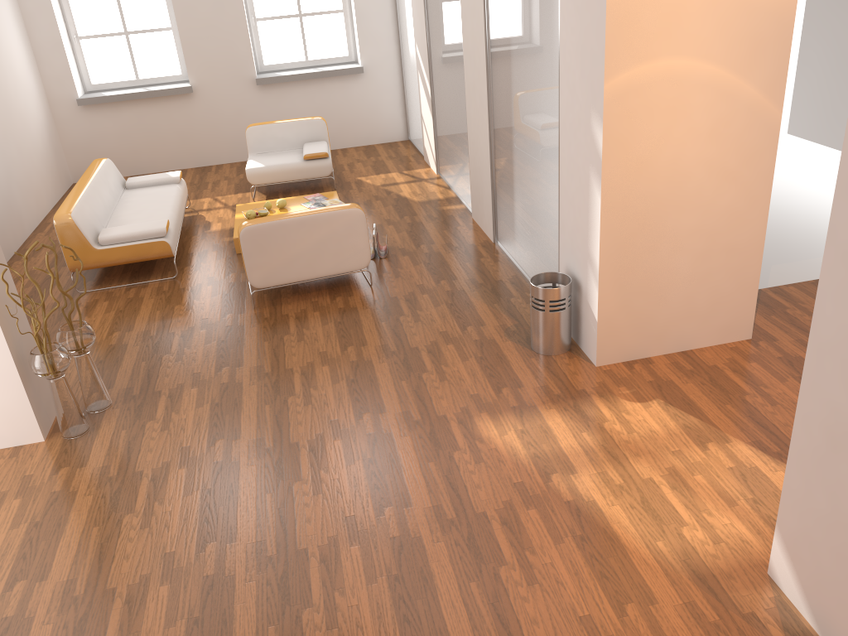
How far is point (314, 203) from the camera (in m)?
7.107
